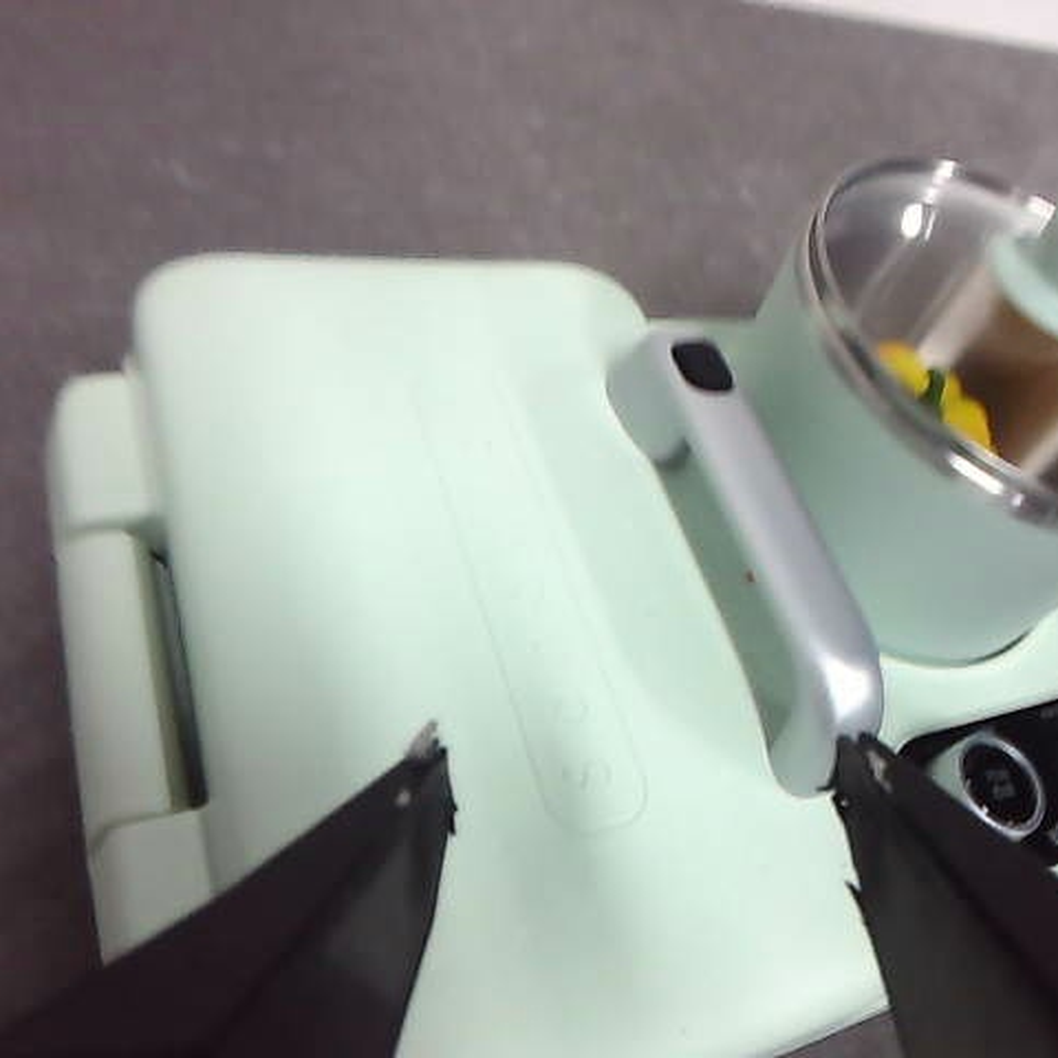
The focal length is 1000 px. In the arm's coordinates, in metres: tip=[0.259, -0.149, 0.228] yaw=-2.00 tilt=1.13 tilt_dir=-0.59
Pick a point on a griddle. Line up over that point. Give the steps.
Griddle: pixel (644, 757)
Where the gripper would land: (472, 1041)
Offset right in the picture ≈ 0.035 m
Offset up in the picture ≈ 0.069 m
Picture right, in the arm's axes = (cos(yaw), sin(yaw)) = (cos(-2.00), sin(-2.00)) = (-0.416, -0.909)
Picture up, in the arm's axes = (-sin(yaw), cos(yaw)) = (0.909, -0.416)
Move = offset right * picture right + offset up * picture up = 0.035 * (-0.416, -0.909) + 0.069 * (0.909, -0.416) = (0.048, -0.061) m
Goal = tip + move = (0.259, -0.149) + (0.048, -0.061) = (0.307, -0.210) m
Length of the move = sqrt(0.048^2 + (-0.061)^2) = 0.078 m
Lined up to begin with (within 0.02 m)? 0.078 >= 0.02, so no
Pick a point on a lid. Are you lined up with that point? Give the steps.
Lid: pixel (1030, 331)
Where the gripper would land: (472, 1041)
Offset right in the picture ≈ 0.140 m
Offset up in the picture ≈ 0.201 m
Picture right, in the arm's axes = (cos(yaw), sin(yaw)) = (cos(-2.00), sin(-2.00)) = (-0.416, -0.909)
Picture up, in the arm's axes = (-sin(yaw), cos(yaw)) = (0.909, -0.416)
Move = offset right * picture right + offset up * picture up = 0.140 * (-0.416, -0.909) + 0.201 * (0.909, -0.416) = (0.124, -0.211) m
Goal = tip + move = (0.259, -0.149) + (0.124, -0.211) = (0.383, -0.360) m
Length of the move = sqrt(0.124^2 + (-0.211)^2) = 0.245 m
Lined up (within 0.02 m)? 0.245 >= 0.02, so no
